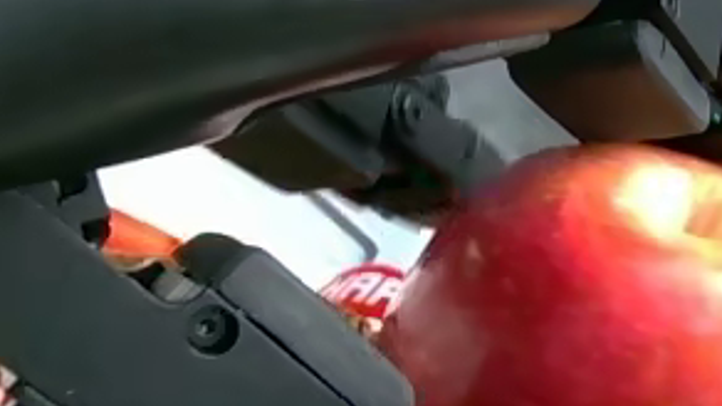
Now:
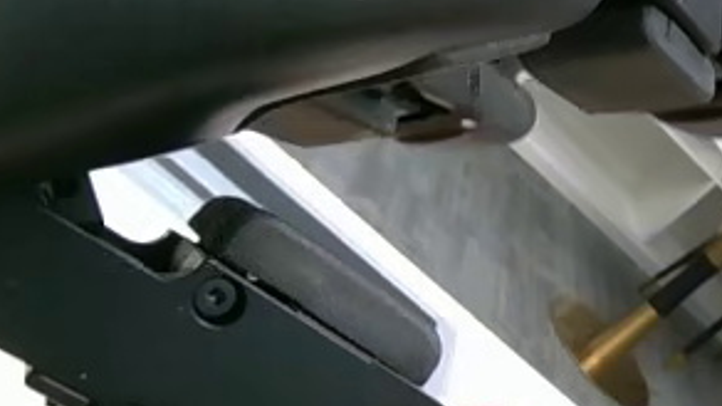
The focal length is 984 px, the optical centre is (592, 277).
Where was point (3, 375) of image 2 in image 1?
out of view
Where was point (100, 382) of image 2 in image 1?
on the gripper
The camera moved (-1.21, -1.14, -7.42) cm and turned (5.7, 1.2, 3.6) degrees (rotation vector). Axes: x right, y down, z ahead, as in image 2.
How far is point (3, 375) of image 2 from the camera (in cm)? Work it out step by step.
In image 1: out of view, so can't triangulate
Depth by eye: about 30.9 cm
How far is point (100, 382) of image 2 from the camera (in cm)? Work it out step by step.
In image 1: it moves with the camera, so can't triangulate
Depth by eye: about 8.2 cm
